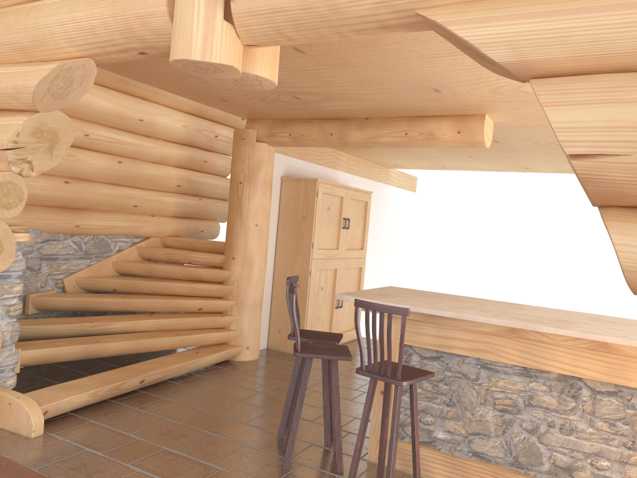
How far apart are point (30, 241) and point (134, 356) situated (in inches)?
72.1

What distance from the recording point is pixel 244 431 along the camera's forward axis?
4635mm

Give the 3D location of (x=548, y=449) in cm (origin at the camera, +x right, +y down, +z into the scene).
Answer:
(155, 142, 372)

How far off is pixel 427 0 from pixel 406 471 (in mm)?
3256

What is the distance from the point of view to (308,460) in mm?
4180

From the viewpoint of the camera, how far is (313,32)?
9.26ft

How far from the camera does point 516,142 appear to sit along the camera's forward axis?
22.8 feet

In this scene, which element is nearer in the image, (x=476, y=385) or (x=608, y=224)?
(x=608, y=224)

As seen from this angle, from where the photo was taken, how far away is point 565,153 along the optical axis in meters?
2.05

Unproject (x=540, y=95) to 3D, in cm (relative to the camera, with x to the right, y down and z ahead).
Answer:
(86, -55, 212)

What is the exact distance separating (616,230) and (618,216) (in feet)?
0.20

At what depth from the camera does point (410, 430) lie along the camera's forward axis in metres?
4.15

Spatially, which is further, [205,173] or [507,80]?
[205,173]

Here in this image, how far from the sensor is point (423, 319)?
159 inches

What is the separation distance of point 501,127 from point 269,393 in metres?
3.83

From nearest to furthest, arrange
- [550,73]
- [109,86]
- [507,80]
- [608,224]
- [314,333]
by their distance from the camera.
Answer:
[608,224], [550,73], [507,80], [314,333], [109,86]

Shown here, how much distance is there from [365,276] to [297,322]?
6.34 metres

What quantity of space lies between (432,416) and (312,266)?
362 cm

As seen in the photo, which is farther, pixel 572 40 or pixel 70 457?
pixel 70 457

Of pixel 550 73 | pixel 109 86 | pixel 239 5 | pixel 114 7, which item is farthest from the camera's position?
pixel 109 86

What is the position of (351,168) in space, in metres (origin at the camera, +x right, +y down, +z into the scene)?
(0.58, -1.23, 9.59)

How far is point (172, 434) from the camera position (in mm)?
4451

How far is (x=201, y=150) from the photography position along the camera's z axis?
317 inches
